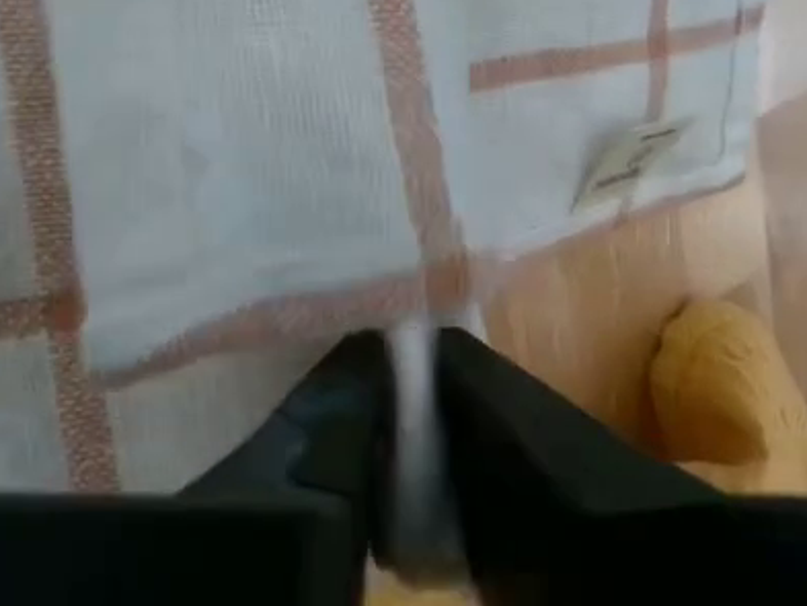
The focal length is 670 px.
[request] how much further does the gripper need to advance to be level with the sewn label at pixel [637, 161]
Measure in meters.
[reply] 0.091 m
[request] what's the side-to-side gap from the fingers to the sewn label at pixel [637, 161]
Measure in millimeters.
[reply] 72 mm to the right
